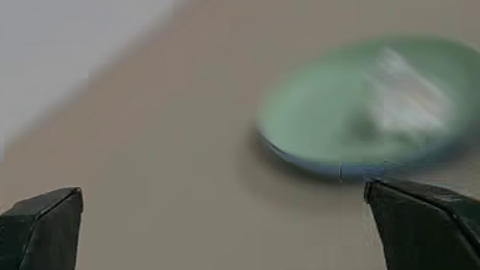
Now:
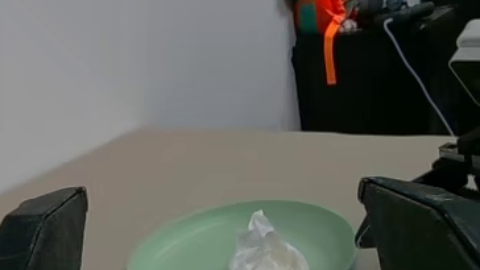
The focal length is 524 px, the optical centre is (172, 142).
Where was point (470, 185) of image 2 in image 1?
out of view
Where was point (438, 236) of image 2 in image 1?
on the gripper
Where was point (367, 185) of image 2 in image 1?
on the gripper
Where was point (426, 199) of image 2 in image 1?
on the gripper
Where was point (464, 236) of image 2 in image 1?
on the gripper
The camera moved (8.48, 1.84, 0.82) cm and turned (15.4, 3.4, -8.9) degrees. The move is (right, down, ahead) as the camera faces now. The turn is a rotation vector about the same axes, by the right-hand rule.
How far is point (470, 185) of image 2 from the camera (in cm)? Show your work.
Match in image 1: out of view, so can't triangulate
Estimated depth ≈ 30.3 cm
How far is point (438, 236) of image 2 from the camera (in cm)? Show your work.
Match in image 1: it moves with the camera, so can't triangulate
Estimated depth ≈ 7.6 cm
